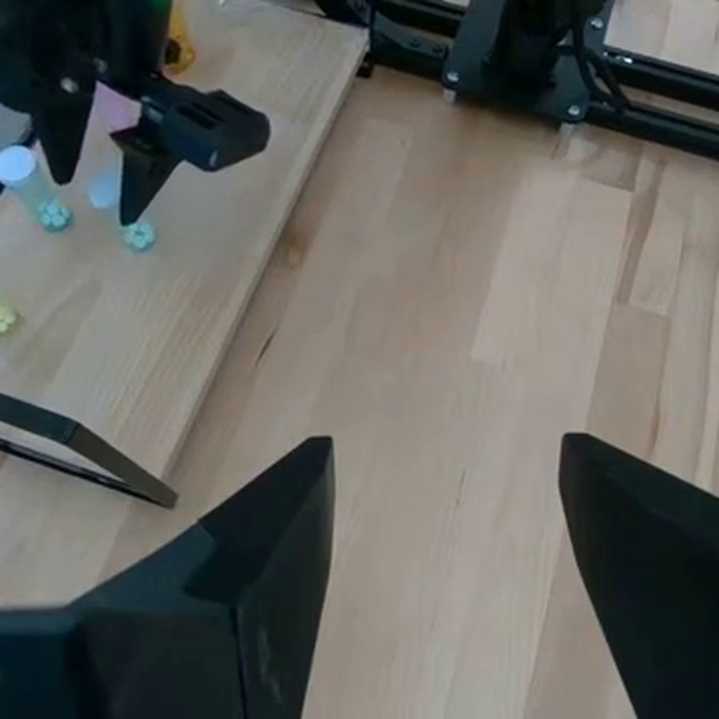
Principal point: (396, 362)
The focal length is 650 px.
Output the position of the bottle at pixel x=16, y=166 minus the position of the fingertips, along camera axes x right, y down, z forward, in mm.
-245, -137, 291
